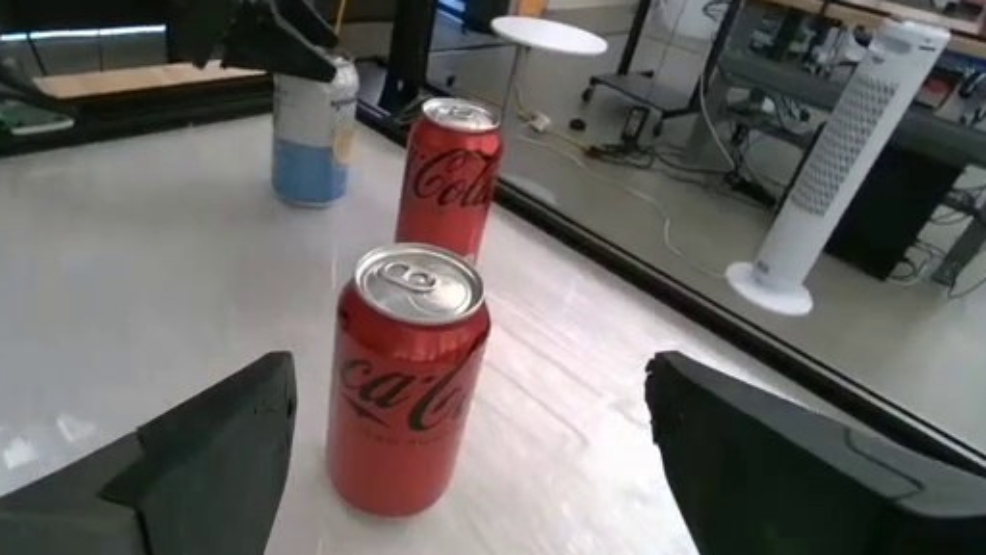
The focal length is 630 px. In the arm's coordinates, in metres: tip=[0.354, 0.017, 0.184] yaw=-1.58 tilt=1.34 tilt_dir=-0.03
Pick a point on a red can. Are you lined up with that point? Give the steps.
Red can: pixel (415, 315)
Where the gripper would land if lowered vertically: below the picture
Gap right in the picture ≈ -0.003 m
Gap up in the picture ≈ 0.113 m
Picture right, in the arm's axes = (cos(yaw), sin(yaw)) = (cos(-1.58), sin(-1.58)) = (-0.009, -1.000)
Picture up, in the arm's axes = (-sin(yaw), cos(yaw)) = (1.000, -0.009)
Move = gap right × picture right + gap up × picture up = -0.003 × (-0.009, -1.000) + 0.113 × (1.000, -0.009) = (0.113, 0.002) m
Target = tip + move = (0.354, 0.017) + (0.113, 0.002) = (0.467, 0.019) m
Distance to move = √(0.113² + 0.002²) = 0.113 m
Lined up (within 0.02 m)? 0.113 ≥ 0.02, so no
